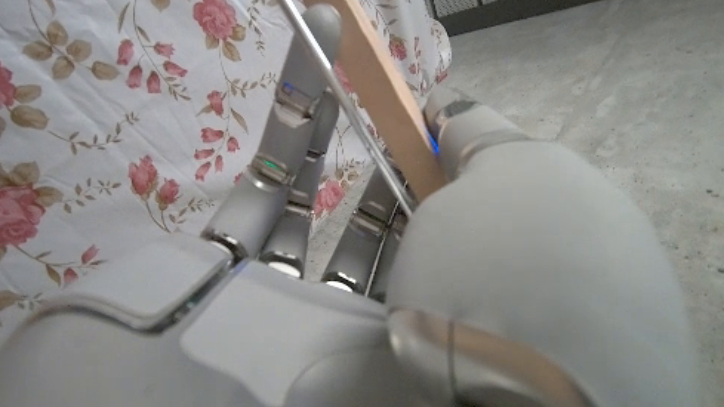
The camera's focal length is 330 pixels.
Which is the closer of the two, the surface at (721, 230) or the strip near (347, 48)?
Answer:
The strip near (347, 48).
Which is the closer of the two, the surface at (150, 45) or the surface at (388, 123)?
Answer:
The surface at (388, 123).
Which is the closer of the two, the surface at (239, 233) or the surface at (634, 196)?
Answer:
The surface at (239, 233).
Which is the closer of the two, the surface at (672, 129) or the surface at (51, 271)?
Answer:
The surface at (51, 271).
